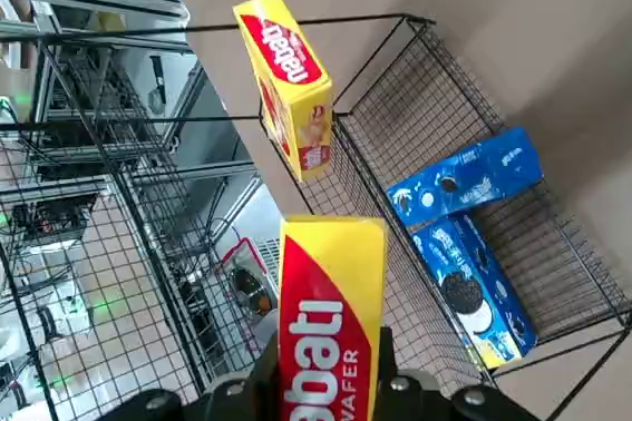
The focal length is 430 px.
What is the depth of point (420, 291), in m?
0.60
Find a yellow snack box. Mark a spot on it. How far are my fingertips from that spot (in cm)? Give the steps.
Where the fingertips would meet: at (334, 345), depth ~ 15.6 cm
Yellow snack box: at (332, 256), depth ~ 12.7 cm
Forward = object depth - fingertip depth = 12.7 - 15.6 = -2.9 cm
Right of the fingertips ~ 0.1 cm
Down from the fingertips ~ -3.6 cm
Distance = sqrt(forward**2 + right**2 + down**2) = sqrt((-2.9)**2 + 0.1**2 + (-3.6)**2) = 4.6 cm
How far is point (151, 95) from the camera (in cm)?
239.2
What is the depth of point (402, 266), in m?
0.61
